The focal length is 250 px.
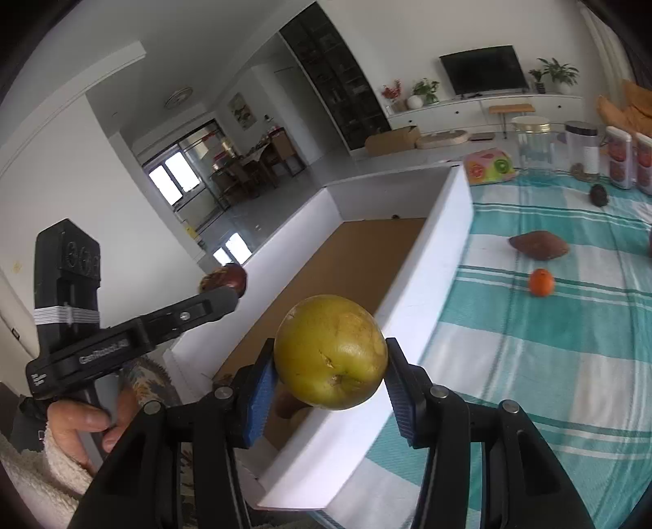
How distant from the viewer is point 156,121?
302.0 cm

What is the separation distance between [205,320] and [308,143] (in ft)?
15.00

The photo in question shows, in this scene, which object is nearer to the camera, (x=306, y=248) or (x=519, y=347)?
(x=519, y=347)

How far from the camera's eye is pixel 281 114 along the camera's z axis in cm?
355.0

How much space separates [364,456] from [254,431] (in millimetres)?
193

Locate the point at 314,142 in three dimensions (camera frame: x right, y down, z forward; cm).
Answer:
(-28.7, -248.4, 404.0)

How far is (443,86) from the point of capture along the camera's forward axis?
1941 mm

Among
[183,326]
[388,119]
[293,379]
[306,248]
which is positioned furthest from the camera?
[388,119]

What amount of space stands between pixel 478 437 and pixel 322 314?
0.07 metres

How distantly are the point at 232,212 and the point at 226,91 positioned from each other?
2549 millimetres

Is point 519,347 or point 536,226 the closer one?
point 519,347

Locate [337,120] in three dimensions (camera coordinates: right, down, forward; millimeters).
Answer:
(96, -2228, 2984)

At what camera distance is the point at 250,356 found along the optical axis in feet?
1.27

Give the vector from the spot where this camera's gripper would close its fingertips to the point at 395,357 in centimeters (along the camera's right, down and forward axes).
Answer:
(2.4, -0.6, -3.6)

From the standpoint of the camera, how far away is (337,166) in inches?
129.34

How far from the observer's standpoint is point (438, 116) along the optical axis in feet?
7.02

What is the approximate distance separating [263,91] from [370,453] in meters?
4.76

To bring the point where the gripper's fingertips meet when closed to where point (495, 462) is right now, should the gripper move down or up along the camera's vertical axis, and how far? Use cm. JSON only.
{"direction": "down", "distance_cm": 1.7}

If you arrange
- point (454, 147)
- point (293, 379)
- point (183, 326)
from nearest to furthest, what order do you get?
point (293, 379)
point (183, 326)
point (454, 147)

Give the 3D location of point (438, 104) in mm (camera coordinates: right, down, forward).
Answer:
(1172, -1903, 2033)

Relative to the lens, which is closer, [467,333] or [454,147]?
[467,333]

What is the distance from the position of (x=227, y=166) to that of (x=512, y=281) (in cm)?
507.8

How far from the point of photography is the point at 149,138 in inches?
127.21

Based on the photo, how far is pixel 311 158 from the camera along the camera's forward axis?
4124 mm

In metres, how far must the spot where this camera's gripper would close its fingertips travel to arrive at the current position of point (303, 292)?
0.32

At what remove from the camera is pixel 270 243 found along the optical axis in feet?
1.48

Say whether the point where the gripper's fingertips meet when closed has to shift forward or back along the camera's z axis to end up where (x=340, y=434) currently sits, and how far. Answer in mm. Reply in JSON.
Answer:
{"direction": "forward", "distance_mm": 36}
